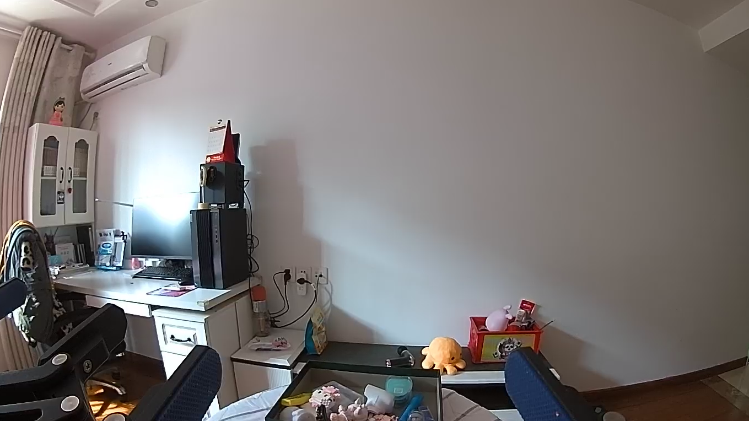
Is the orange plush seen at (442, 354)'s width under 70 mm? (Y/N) N.
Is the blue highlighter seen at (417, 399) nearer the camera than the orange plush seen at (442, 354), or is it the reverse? The blue highlighter is closer.
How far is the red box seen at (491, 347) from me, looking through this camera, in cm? Somewhere near 143.1 cm.
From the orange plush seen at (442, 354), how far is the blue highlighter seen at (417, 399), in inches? Somewhere around 33.0 in.
